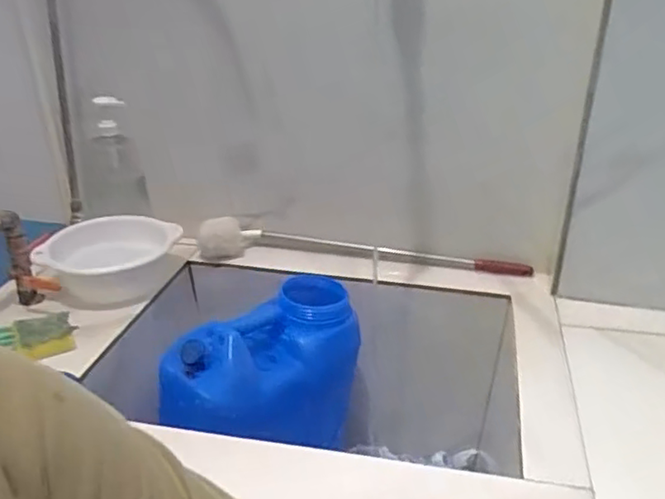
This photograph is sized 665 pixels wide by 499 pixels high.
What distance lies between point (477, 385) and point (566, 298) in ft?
0.769

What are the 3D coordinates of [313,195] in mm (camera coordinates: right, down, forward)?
(-36, -103, 1190)

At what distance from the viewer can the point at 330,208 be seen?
3.894ft

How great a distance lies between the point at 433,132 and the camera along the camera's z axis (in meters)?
1.044

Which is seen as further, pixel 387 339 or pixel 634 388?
pixel 387 339

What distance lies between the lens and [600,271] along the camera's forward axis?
1000 mm

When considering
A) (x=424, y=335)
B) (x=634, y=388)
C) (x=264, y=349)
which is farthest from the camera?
(x=424, y=335)

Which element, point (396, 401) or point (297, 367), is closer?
point (297, 367)

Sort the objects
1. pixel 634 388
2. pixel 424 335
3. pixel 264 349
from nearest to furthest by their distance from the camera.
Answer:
1. pixel 634 388
2. pixel 264 349
3. pixel 424 335

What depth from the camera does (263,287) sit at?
3.720ft

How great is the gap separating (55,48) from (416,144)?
25.03 inches

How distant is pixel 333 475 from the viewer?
696 mm

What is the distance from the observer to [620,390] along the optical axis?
86.6 cm

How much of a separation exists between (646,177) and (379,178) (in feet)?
1.459

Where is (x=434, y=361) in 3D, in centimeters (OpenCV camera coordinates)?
(18.5, 20.4, 112.4)

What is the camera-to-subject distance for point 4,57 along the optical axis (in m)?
1.134

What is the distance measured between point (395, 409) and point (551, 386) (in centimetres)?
36.5

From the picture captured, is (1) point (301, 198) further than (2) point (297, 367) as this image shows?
Yes

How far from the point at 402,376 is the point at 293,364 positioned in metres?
0.268

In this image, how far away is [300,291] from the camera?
1045mm

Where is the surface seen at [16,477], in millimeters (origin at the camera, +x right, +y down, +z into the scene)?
(-100, 73, 202)

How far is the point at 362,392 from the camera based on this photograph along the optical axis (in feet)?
3.817

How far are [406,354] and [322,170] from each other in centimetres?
37.1
